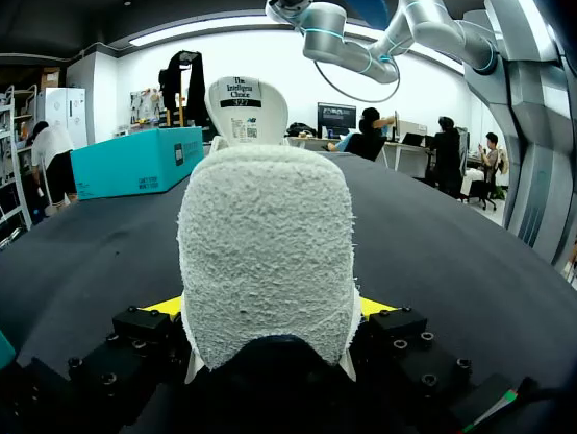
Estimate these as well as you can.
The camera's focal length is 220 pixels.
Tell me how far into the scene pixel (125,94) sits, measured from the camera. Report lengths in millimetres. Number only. 2414
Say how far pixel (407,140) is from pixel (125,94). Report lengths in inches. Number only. 177.8
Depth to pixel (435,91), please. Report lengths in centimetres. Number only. 291.5
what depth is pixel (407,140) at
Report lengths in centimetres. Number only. 283.5
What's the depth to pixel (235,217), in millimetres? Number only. 51
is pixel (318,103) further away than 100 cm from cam Yes
